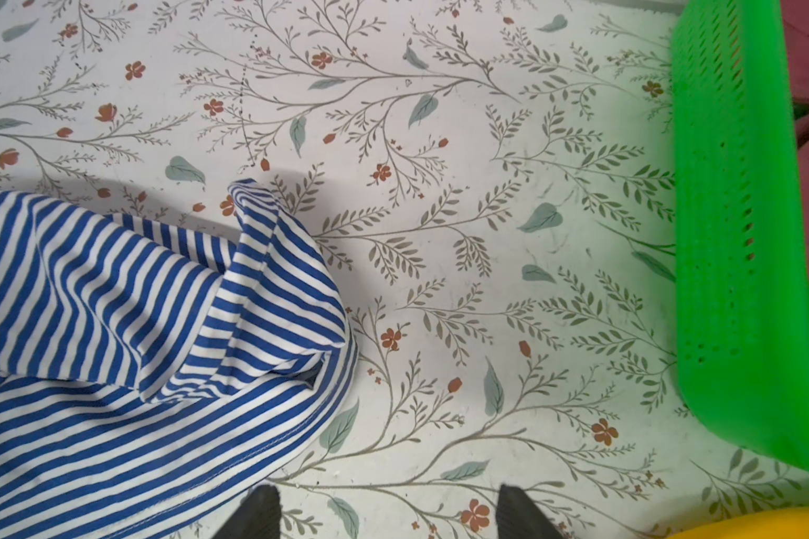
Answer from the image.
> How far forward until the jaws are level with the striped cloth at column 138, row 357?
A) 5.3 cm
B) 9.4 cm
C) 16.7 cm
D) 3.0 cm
B
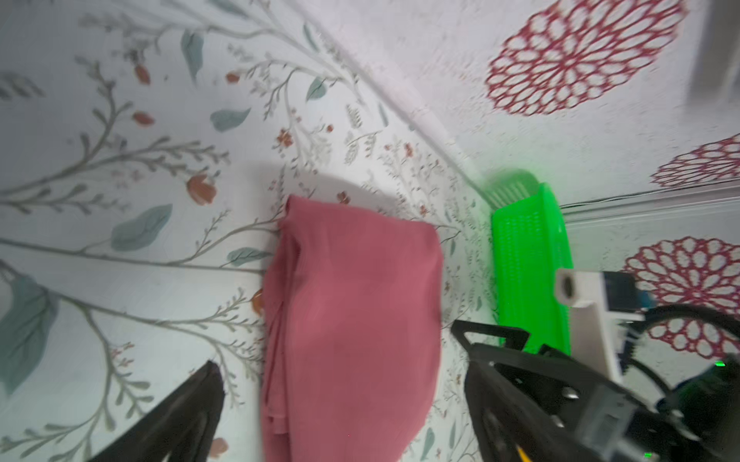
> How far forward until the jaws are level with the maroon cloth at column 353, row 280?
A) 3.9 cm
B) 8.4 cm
B
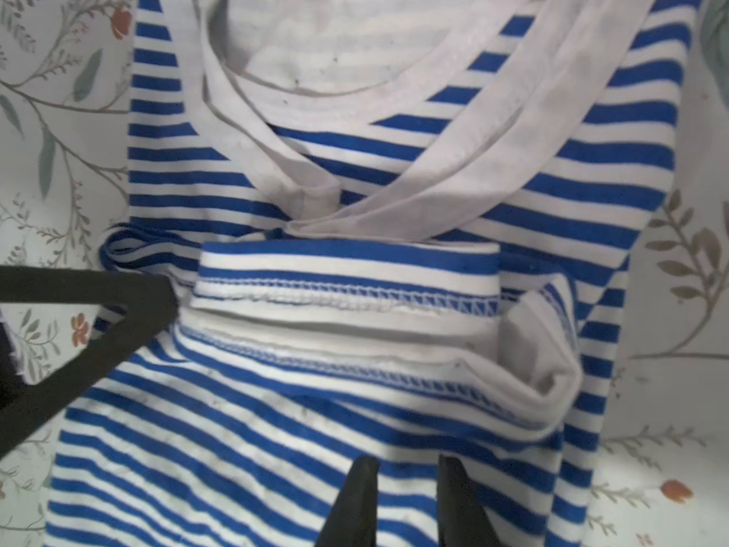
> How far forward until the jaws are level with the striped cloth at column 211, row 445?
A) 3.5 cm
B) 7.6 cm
A
